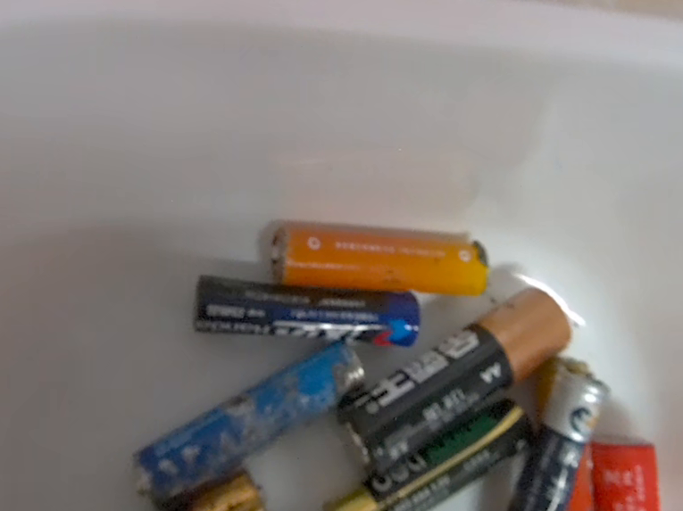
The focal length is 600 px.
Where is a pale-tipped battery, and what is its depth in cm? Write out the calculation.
Position in the image: (204, 451)
Edge pixels: (139, 487), (359, 362)
Span in the image = sqrt((359 - 139)**2 + (487 - 362)**2) = 253 px
Physical span ~ 4.5 cm
Distance = focal length * physical span / span in the image = 600 * 4.5 / 253 = 10.7 cm
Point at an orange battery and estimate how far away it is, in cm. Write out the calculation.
Position in the image: (353, 258)
Edge pixels: (272, 252), (488, 267)
Span in the image = sqrt((488 - 272)**2 + (267 - 252)**2) = 217 px
Physical span ~ 4.4 cm
Distance = focal length * physical span / span in the image = 600 * 4.4 / 217 = 12.2 cm
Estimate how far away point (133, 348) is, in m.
0.11
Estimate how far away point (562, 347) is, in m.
0.12
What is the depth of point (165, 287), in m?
0.12
